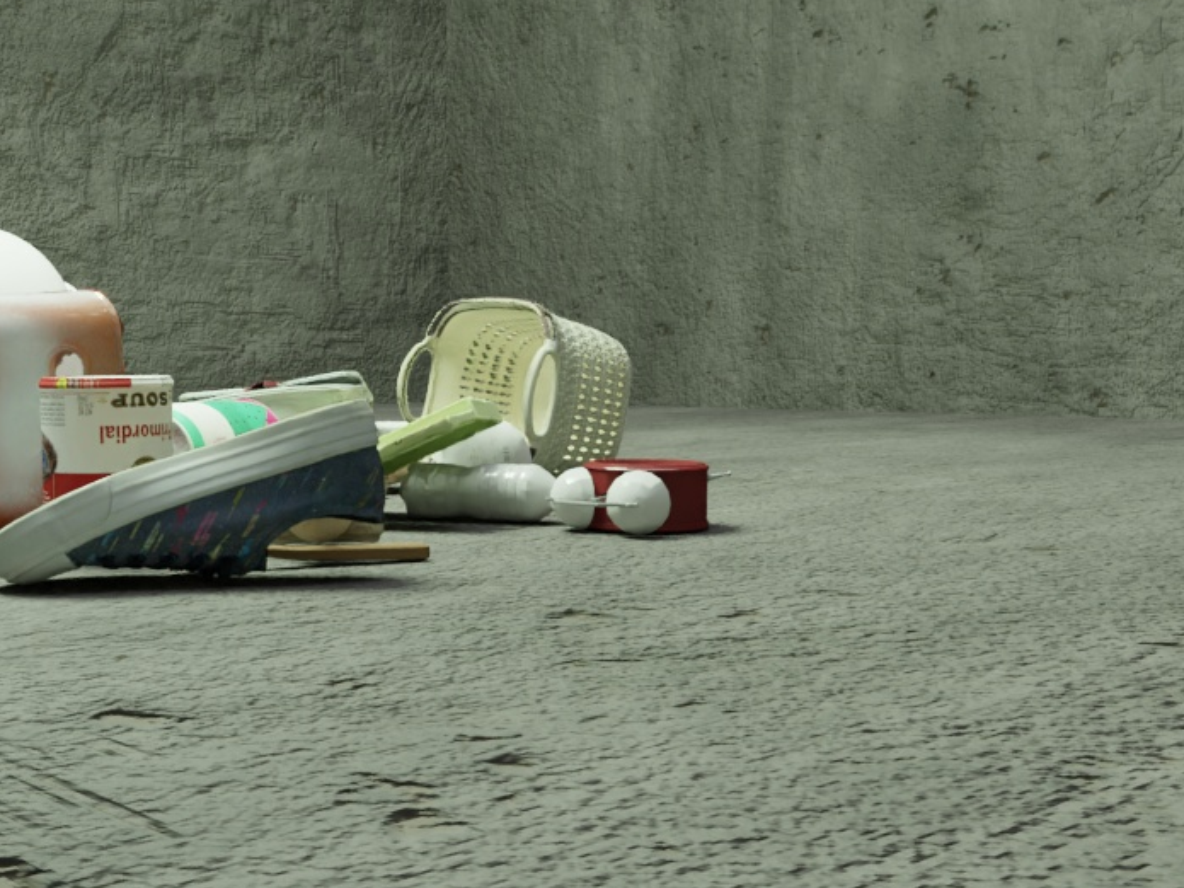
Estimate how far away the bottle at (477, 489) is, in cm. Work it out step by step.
Edge pixels: (400, 492), (551, 492)
Actual span ≈ 11.5 cm
Apparent span = 551 - 400 = 151 px
Focal length ≈ 1560 px
Depth = focal length × actual span / apparent span = 1560 × 11.5 / 151 = 118.8 cm
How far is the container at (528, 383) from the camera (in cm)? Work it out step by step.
Edge pixels: (408, 350), (624, 427)
Actual span ≈ 23.0 cm
Apparent span = √((624 - 408)² + (427 - 350)²) = 229 px
Depth = focal length × actual span / apparent span = 1560 × 23.0 / 229 = 156.7 cm
